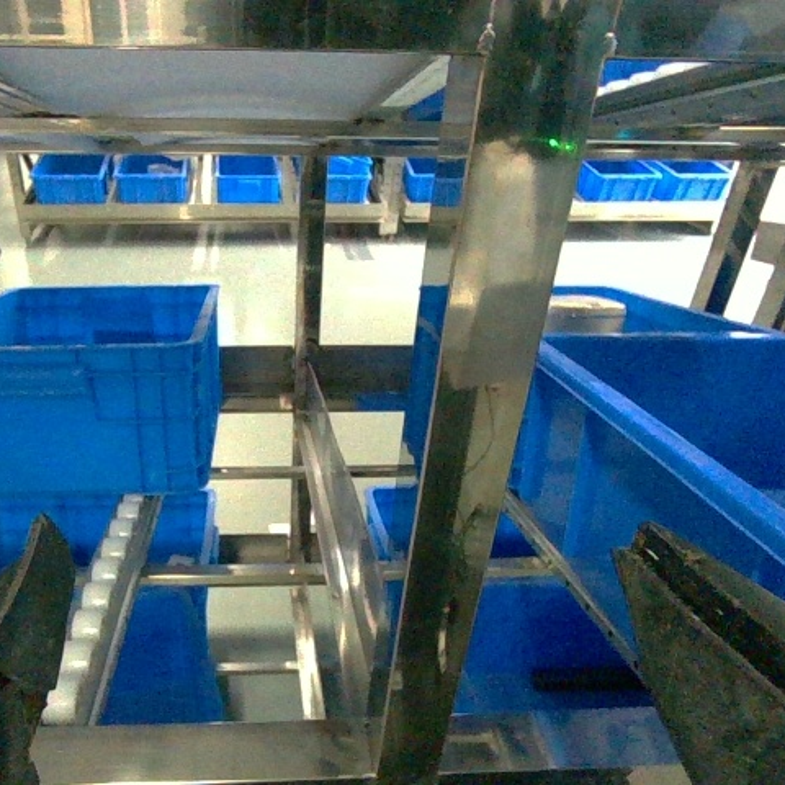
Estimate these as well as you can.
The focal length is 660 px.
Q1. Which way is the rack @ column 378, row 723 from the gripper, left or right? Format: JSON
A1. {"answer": "right"}

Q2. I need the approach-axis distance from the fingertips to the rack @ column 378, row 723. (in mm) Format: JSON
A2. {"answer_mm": 152}

